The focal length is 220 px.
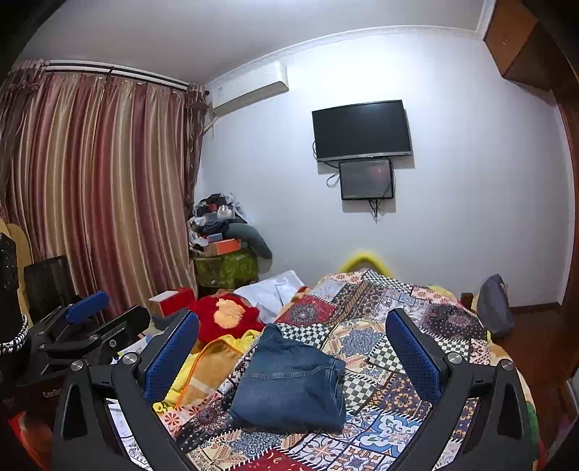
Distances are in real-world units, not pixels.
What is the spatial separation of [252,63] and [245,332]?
244.1 centimetres

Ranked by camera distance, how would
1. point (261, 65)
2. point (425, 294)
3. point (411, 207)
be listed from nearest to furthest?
1. point (425, 294)
2. point (411, 207)
3. point (261, 65)

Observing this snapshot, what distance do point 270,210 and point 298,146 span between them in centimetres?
63.1

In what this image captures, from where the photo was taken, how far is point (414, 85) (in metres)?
1.226

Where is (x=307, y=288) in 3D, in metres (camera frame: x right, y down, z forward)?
(0.073, 0.211, 1.033)

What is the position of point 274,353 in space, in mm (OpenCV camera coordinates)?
(-48, 292, 547)

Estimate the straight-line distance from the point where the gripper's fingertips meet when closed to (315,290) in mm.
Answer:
863

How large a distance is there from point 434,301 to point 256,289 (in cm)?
91.0

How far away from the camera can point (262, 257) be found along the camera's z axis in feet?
6.866

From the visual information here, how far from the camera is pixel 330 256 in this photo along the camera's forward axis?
186.8 cm

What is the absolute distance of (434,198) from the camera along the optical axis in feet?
4.556

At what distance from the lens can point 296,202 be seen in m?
1.908

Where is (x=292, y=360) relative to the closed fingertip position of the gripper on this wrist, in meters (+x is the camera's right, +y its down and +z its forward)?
(0.000, 0.249, 0.367)

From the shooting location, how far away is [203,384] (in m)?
0.467

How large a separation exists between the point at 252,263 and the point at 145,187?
1243mm

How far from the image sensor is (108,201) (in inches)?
50.66

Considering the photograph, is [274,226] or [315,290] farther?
[274,226]

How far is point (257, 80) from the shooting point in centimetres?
166.3

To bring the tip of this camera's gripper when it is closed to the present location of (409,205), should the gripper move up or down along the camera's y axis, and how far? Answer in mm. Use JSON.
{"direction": "up", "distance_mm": 325}

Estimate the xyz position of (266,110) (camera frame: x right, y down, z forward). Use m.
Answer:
(-0.246, -1.277, 1.852)

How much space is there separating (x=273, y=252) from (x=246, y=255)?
0.256 m

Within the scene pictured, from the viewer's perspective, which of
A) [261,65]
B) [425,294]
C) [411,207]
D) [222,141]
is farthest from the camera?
[222,141]

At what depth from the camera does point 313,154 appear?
1751 mm

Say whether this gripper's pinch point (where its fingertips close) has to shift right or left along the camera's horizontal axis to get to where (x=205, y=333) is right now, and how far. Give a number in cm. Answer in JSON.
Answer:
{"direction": "left", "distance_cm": 32.1}

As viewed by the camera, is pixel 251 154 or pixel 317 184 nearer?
pixel 317 184

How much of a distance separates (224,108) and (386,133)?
5.456ft

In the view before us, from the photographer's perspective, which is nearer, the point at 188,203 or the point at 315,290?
the point at 315,290
